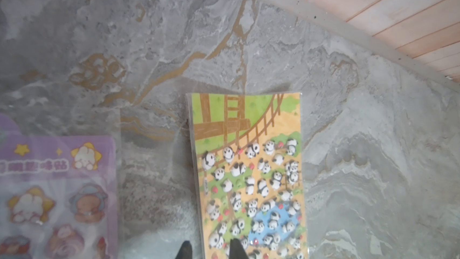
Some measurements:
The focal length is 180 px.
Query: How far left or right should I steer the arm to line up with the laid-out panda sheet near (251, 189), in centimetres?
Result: My estimate is 3.0 cm right.
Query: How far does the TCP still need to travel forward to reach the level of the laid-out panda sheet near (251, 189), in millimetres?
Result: That'd be 44 mm.
